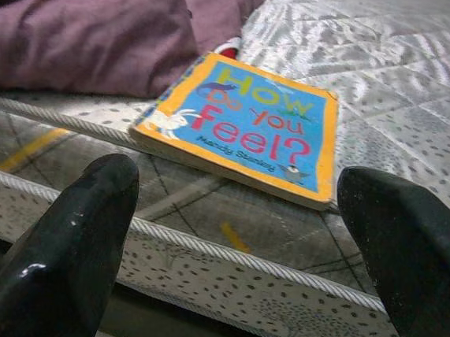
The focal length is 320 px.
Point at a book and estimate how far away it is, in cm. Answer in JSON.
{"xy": [253, 121], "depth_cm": 30.0}
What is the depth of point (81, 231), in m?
0.062
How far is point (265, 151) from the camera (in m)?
0.270
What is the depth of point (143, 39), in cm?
31.4
